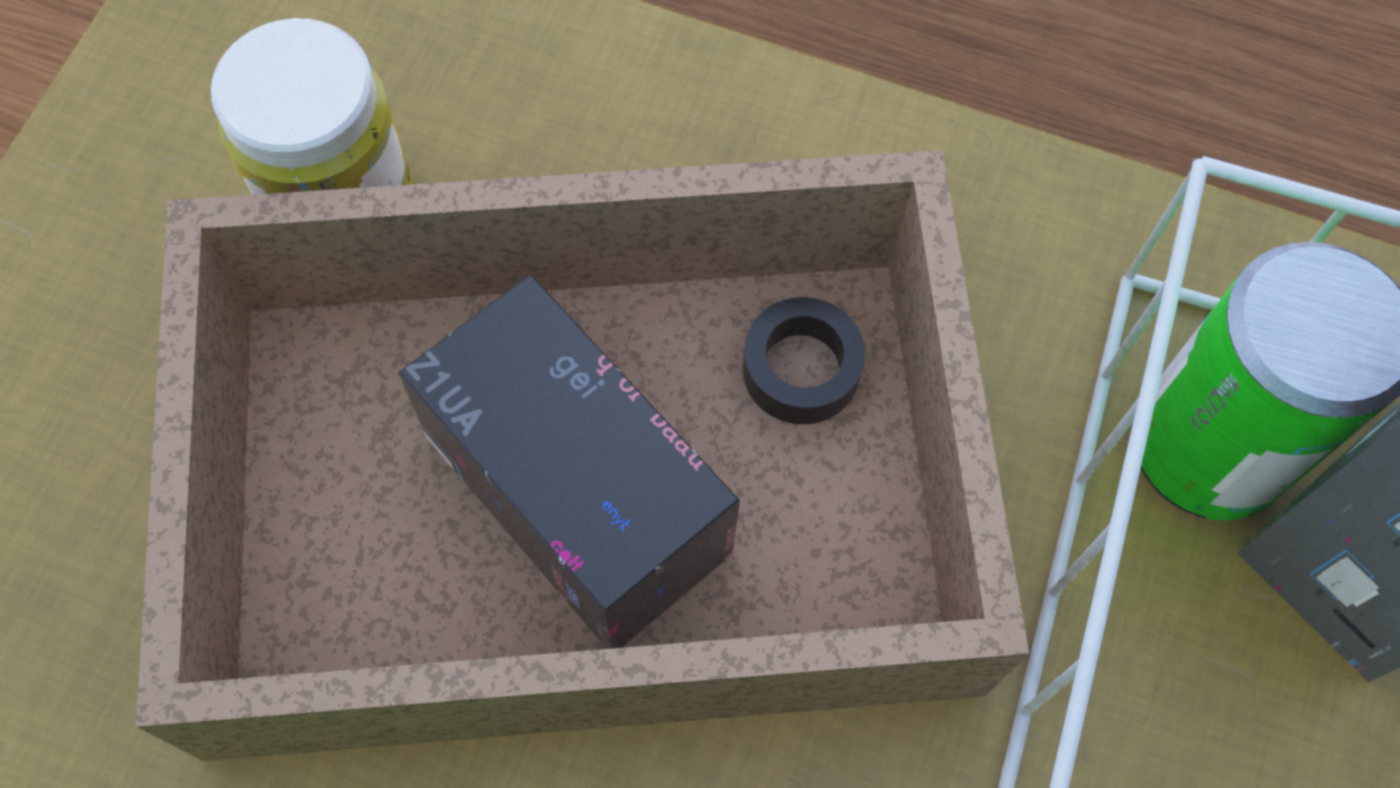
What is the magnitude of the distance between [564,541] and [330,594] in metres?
0.119

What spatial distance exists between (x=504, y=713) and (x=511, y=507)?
0.238ft

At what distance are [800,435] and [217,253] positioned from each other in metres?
0.244

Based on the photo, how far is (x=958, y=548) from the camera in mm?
540

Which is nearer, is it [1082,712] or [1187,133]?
[1082,712]

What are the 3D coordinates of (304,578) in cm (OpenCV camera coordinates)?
(-15.6, 7.3, 58.1)

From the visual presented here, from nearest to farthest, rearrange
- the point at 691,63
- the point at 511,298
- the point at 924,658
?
the point at 924,658
the point at 511,298
the point at 691,63

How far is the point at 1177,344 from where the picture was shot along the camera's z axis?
2.069 feet

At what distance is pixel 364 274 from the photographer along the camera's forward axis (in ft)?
1.983

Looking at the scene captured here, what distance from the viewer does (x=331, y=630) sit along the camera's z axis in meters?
0.574

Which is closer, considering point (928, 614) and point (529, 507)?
point (529, 507)

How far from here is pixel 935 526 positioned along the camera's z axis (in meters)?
0.579

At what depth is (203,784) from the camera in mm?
553

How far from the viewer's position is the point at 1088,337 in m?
0.631

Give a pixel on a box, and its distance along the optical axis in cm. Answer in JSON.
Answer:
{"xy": [573, 461], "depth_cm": 52.9}

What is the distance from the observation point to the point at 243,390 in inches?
23.77

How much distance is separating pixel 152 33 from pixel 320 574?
0.914 feet

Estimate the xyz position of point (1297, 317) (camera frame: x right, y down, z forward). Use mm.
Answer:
(203, -26, 500)
